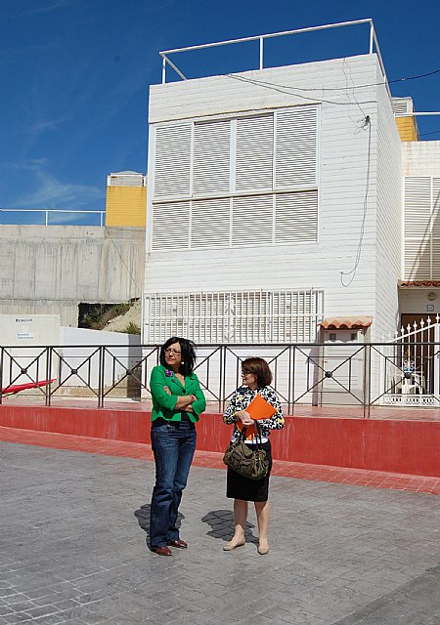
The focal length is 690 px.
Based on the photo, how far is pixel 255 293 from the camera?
1493 cm

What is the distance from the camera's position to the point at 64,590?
15.2 ft

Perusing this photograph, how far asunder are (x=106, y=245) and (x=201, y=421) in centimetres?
1751

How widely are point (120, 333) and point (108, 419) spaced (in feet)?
33.1

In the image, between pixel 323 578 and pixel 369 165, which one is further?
pixel 369 165

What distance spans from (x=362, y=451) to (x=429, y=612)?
516 cm

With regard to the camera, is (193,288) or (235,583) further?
(193,288)

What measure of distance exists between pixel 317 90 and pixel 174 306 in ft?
18.5

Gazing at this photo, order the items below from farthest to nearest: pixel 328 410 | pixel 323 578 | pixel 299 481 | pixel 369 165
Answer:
pixel 369 165
pixel 328 410
pixel 299 481
pixel 323 578

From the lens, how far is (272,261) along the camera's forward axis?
49.0 feet

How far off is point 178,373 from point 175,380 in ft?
0.36

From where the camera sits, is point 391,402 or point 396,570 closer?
point 396,570

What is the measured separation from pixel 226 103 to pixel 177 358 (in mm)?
11095

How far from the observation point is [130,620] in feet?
13.7

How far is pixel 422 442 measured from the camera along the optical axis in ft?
30.0

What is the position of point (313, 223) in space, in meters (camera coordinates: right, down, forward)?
(1.98, -1.90, 14.73)

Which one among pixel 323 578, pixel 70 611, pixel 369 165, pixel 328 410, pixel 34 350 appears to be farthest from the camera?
pixel 34 350

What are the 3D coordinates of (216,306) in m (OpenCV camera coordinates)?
(-0.08, -0.14, 15.26)

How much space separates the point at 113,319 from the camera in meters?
26.2

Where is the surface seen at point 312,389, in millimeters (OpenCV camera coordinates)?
(1489, 1237, 11188)

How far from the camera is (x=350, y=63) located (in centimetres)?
1464

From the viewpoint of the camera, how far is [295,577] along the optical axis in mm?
5062

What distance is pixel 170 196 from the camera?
16.1m
